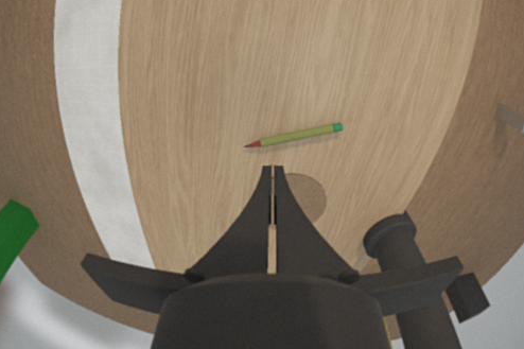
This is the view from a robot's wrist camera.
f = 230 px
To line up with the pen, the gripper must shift right.
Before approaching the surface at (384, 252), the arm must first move sixteen centimetres to the right and eighteen centimetres down.
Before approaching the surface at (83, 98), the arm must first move twenty-three centimetres to the left and three centimetres up.
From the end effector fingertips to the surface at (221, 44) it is fourteen centimetres.
